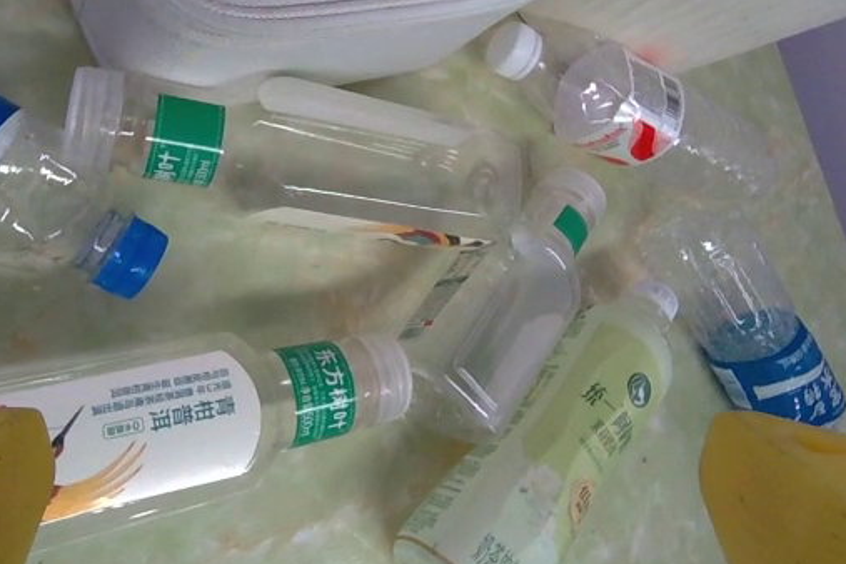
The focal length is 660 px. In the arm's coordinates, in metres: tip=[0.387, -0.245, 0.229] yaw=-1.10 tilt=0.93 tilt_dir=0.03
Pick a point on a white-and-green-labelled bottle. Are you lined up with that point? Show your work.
White-and-green-labelled bottle: at (135, 433)
Spot straight below the gripper: (154, 399)
Error right in the picture ≈ -0.005 m
Error up in the picture ≈ -0.011 m
Picture right, in the arm's axes = (cos(yaw), sin(yaw)) = (cos(-1.10), sin(-1.10)) = (0.454, -0.891)
Picture up, in the arm's axes = (-sin(yaw), cos(yaw)) = (0.891, 0.454)
Move = error right · picture right + error up · picture up = -0.005 · (0.454, -0.891) + (-0.011) · (0.891, 0.454) = (-0.012, -0.001) m
Goal = tip + move = (0.387, -0.245) + (-0.012, -0.001) = (0.375, -0.246) m
Distance to move = √((-0.012)² + (-0.001)²) = 0.012 m
Lined up (within 0.02 m)? 0.012 < 0.02, so yes
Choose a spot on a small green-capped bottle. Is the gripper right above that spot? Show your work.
Small green-capped bottle: at (518, 317)
Spot straight below the gripper: (154, 399)
Error right in the picture ≈ 0.172 m
Error up in the picture ≈ 0.042 m
Picture right, in the arm's axes = (cos(yaw), sin(yaw)) = (cos(-1.10), sin(-1.10)) = (0.454, -0.891)
Picture up, in the arm's axes = (-sin(yaw), cos(yaw)) = (0.891, 0.454)
Move = error right · picture right + error up · picture up = 0.172 · (0.454, -0.891) + 0.042 · (0.891, 0.454) = (0.116, -0.134) m
Goal = tip + move = (0.387, -0.245) + (0.116, -0.134) = (0.503, -0.379) m
Distance to move = √(0.116² + (-0.134)²) = 0.177 m
Lined up (within 0.02 m)? 0.177 ≥ 0.02, so no
